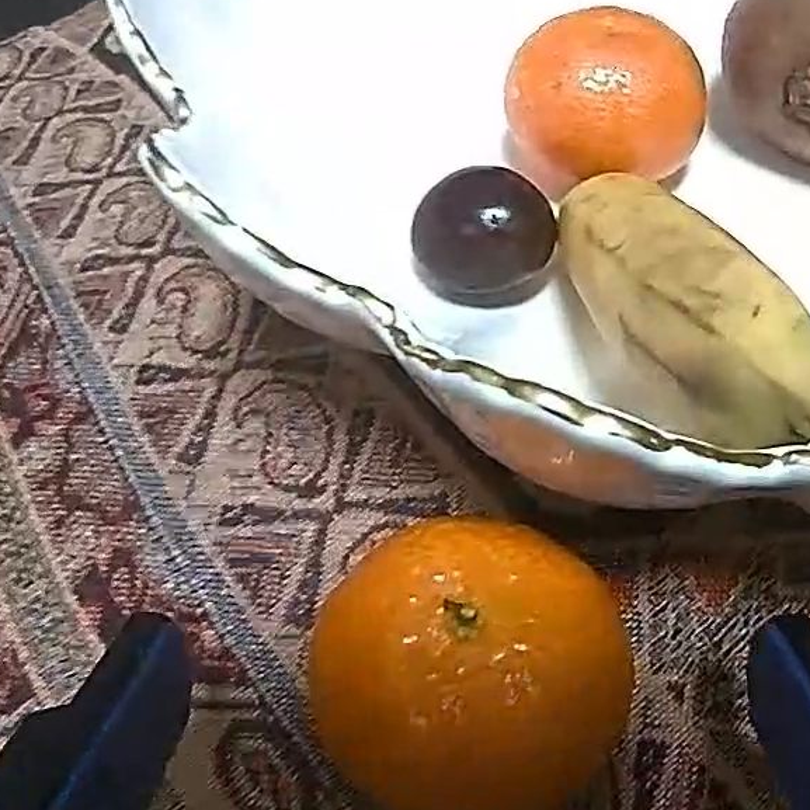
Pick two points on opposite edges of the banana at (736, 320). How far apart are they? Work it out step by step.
Real span ≈ 2.0 cm
Edges: (675, 385), (778, 277)
Span in pixels = √((778 - 675)² + (385 - 277)²) = 149 px
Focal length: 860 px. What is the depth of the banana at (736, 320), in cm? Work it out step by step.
Depth = focal length × real span / span in pixels = 860 × 2.0 / 149 = 11.5 cm
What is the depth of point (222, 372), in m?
0.178
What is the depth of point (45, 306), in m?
0.190
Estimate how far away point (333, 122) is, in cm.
18.6
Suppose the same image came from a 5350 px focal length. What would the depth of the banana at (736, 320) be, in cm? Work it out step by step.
Depth = focal length × real span / span in pixels = 5350 × 2.0 / 149 = 71.8 cm
